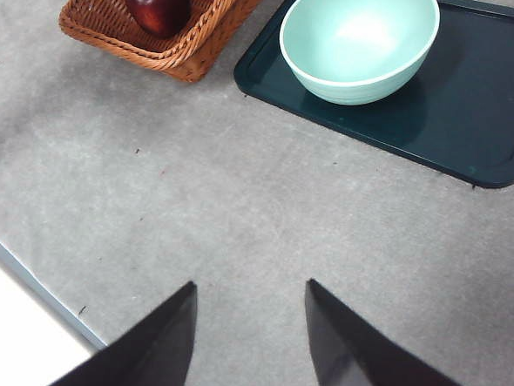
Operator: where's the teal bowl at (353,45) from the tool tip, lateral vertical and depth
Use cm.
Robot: Right 9.6 centimetres, up 7.2 centimetres, forward 28.7 centimetres.
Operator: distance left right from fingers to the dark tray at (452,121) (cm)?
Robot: Right 16.0 centimetres.
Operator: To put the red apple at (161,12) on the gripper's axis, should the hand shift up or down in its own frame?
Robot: Up.
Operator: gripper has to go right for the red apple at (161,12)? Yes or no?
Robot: No.
